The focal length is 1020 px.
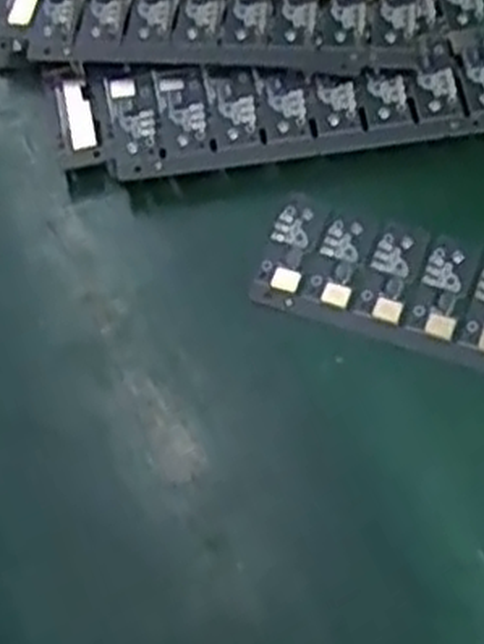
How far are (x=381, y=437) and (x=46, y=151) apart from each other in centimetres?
11.2

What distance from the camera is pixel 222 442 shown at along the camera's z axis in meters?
0.22

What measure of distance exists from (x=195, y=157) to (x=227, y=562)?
9.7 centimetres

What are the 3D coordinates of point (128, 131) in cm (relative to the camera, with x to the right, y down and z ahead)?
(-2.8, -4.7, 25.1)

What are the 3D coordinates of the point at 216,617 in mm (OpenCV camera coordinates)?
(-5, 60, 205)

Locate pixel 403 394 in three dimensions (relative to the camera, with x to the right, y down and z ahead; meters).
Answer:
(0.036, 0.016, 0.223)

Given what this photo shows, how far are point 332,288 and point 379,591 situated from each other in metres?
0.07

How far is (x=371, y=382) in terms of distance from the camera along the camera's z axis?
22.6 centimetres

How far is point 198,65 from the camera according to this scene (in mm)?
256

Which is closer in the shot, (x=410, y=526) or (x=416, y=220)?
(x=410, y=526)

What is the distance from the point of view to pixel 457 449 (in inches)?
8.61

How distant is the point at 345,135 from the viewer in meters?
0.25

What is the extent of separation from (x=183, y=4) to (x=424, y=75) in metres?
0.06

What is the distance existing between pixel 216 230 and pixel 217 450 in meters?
0.06

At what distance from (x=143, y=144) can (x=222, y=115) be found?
2.1 centimetres

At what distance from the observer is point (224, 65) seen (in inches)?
10.07

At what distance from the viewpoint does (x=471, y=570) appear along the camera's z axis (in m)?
0.21

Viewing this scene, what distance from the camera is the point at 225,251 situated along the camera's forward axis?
0.24 metres

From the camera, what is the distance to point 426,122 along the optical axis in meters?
0.25

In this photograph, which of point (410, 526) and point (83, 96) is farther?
point (83, 96)

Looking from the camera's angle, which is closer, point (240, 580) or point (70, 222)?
point (240, 580)
